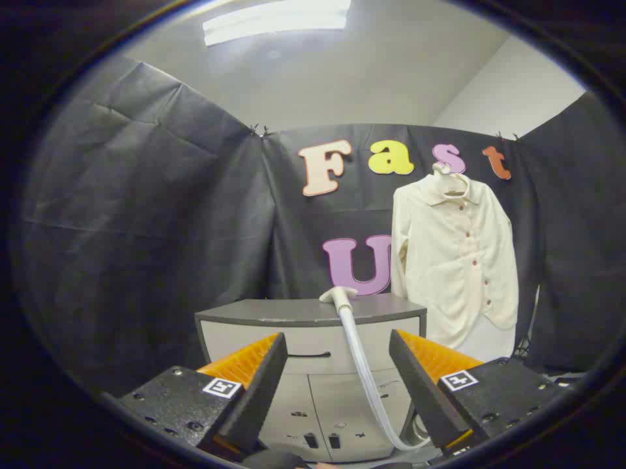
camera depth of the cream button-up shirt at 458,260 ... 501 mm
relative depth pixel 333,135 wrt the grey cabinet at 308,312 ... 569 mm
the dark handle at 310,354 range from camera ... 385 mm
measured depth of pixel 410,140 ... 986 mm
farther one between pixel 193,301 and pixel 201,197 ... pixel 201,197
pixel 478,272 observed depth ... 475 mm
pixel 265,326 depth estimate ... 406 mm
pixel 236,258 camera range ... 727 mm
